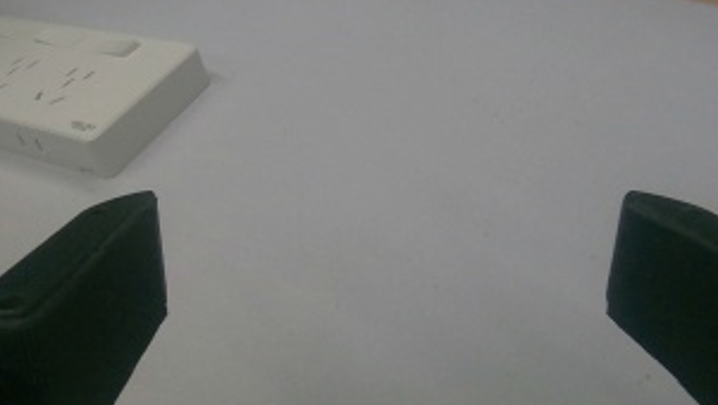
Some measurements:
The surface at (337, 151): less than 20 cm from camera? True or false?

False.

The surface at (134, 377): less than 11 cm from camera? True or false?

False.

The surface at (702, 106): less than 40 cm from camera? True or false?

True.

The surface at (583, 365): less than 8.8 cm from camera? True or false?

False.

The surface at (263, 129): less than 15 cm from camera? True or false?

False.

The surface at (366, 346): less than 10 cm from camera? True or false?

False.

